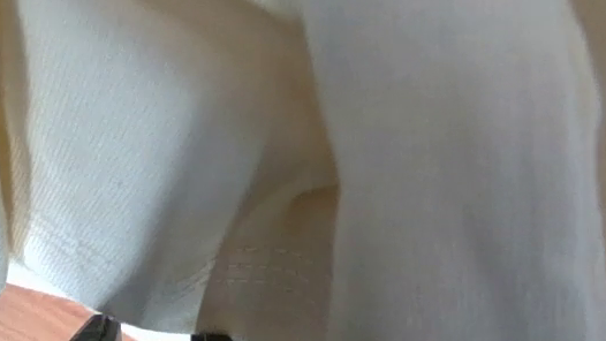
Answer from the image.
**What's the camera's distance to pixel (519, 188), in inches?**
That's 3.9 in.

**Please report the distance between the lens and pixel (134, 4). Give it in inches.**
Somewhere near 4.1 in.

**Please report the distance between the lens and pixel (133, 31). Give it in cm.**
It's roughly 10.4 cm from the lens.

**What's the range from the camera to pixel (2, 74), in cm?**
It's roughly 10.5 cm from the lens.

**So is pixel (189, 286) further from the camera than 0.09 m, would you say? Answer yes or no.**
Yes.

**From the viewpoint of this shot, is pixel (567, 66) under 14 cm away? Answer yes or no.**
Yes.

